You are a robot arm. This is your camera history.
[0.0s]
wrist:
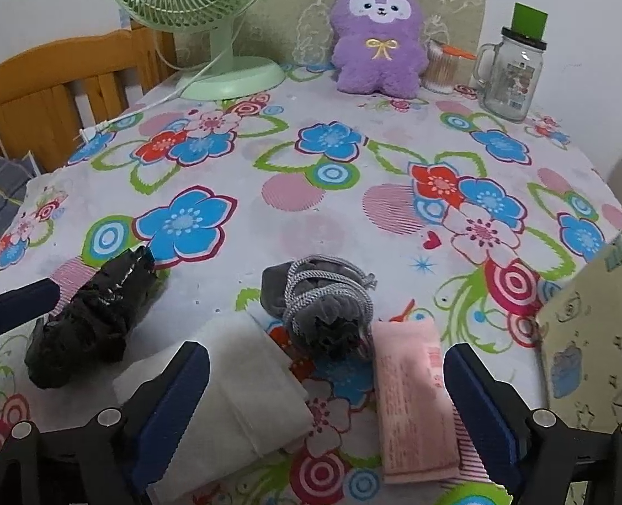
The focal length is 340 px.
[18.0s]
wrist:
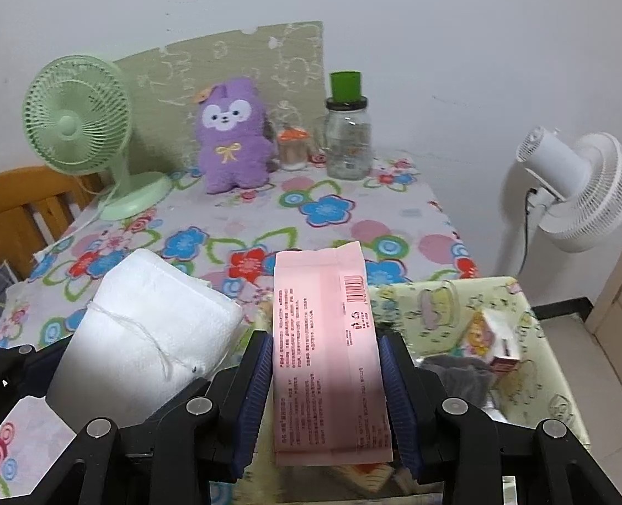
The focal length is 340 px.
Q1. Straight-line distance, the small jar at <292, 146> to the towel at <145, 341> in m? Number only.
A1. 0.552

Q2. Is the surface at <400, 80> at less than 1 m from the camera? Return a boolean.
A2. True

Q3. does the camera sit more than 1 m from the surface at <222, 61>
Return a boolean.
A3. False

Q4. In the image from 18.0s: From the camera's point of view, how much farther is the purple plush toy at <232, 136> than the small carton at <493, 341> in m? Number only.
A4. 0.357

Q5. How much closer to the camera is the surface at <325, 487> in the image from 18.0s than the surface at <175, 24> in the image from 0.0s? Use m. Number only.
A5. 0.127

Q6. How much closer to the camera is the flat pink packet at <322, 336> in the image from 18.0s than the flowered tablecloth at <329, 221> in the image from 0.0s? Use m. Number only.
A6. 0.140

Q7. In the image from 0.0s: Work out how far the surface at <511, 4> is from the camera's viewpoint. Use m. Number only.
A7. 0.396

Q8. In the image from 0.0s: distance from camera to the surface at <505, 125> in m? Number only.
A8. 0.419

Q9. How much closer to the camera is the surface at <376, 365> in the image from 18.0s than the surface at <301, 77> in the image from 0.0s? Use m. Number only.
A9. 0.383

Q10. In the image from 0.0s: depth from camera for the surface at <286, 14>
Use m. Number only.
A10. 0.488

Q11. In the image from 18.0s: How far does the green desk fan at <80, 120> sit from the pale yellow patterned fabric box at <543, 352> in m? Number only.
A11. 0.632

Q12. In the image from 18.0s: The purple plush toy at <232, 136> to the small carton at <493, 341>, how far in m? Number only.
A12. 0.518

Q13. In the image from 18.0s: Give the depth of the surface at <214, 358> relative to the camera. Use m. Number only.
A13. 0.126

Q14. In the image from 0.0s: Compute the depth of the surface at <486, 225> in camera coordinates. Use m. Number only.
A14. 0.261

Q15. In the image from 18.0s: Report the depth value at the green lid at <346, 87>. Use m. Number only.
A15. 0.502

